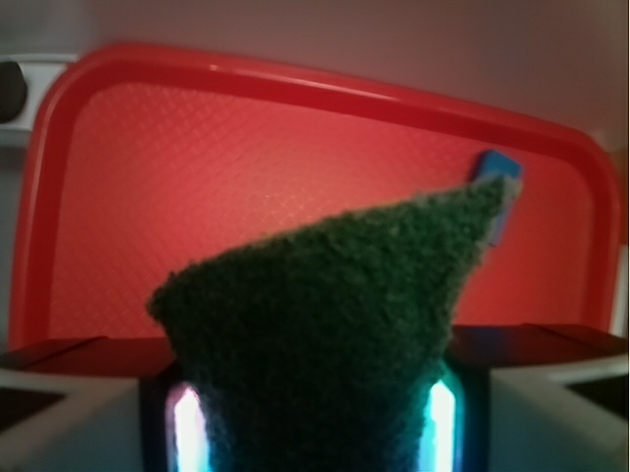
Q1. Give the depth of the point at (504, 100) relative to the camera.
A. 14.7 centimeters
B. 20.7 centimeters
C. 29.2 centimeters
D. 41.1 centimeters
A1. B.

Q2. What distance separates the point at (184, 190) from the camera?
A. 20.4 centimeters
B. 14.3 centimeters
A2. A.

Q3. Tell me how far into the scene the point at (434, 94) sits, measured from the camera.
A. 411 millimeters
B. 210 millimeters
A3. B.

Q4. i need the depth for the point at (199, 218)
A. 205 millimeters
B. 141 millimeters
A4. A.

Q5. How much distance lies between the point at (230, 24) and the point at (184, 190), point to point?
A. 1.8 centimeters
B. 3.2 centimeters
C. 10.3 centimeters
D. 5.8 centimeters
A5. C.

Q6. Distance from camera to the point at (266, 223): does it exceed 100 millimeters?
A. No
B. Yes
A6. B.

